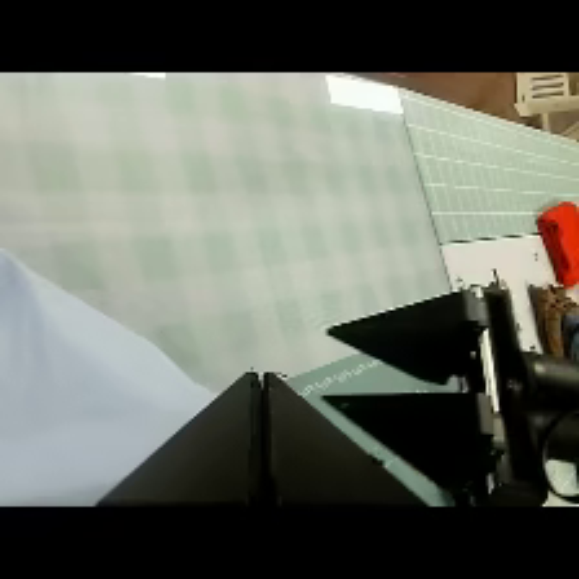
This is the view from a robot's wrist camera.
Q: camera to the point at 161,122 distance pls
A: About 571 millimetres.
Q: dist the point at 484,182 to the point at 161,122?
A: Best guess: 764 millimetres.
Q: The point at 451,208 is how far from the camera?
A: It's 1012 millimetres away.
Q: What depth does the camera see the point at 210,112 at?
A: Roughly 625 millimetres from the viewpoint.
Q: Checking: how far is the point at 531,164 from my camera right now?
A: 1385 millimetres, roughly.
